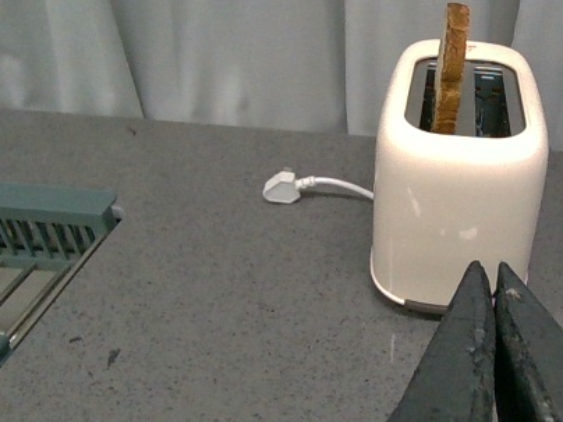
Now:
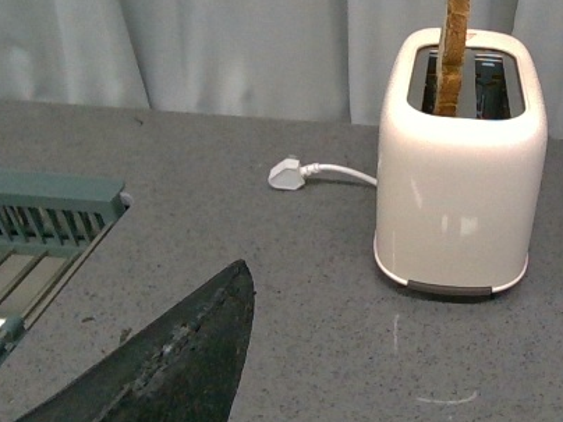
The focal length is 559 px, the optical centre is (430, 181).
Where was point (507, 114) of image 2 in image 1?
[507, 130]
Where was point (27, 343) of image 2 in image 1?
[11, 365]
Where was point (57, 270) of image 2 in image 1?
[46, 285]
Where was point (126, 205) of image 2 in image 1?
[117, 218]
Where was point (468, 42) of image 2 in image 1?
[468, 55]
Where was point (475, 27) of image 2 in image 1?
[475, 38]
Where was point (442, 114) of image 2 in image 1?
[440, 132]
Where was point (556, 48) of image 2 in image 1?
[556, 59]
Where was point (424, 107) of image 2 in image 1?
[422, 123]
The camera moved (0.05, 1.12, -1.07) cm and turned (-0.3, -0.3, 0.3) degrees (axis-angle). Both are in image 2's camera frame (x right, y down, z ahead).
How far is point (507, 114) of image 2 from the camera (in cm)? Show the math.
Same point in image 1: (507, 130)
Lens distortion: small
Without the rotation = (507, 130) rotated by (0.3, 0.3, -0.3) degrees = (510, 127)
Disparity in y = 127 - 114 = 13 px
Pixels from centre = 127 - 181 = -54 px
Depth = (focal length · move down - pixels from centre · move ahead) / disparity = (559 · 1.12 - (-54) · (-1.07)) / 13 = (626.08 - 57.78) / 13 = 568.3 / 13 = 43.7 cm
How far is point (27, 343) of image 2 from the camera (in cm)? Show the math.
Same point in image 1: (11, 365)
Lens distortion: small
Without the rotation = (11, 365) rotated by (0.3, 0.3, -0.3) degrees = (17, 363)
Disparity in y = 363 - 343 = 20 px
Pixels from centre = 363 - 181 = 182 px
Depth = (focal length · move down - pixels from centre · move ahead) / disparity = (559 · 1.12 - 182 · (-1.07)) / 20 = (626.08 - (-194.74)) / 20 = 820.82 / 20 = 41.0 cm
